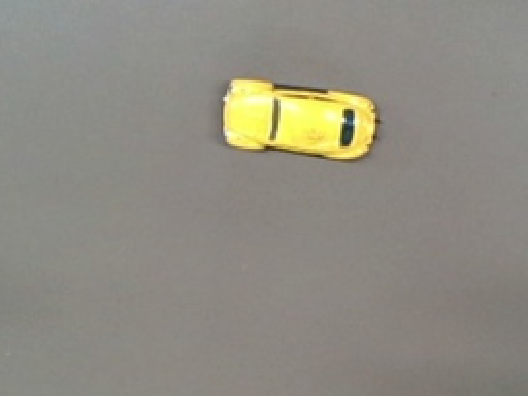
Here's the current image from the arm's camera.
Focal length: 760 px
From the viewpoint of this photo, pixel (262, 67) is 547 mm away.
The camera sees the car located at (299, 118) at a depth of 518 mm.
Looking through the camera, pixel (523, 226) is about 549 mm away.
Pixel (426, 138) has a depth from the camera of 546 mm.
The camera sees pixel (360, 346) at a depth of 574 mm.
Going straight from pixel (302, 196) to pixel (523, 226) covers 164 mm.
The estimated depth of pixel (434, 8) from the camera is 531 mm.
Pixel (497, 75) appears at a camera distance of 534 mm.
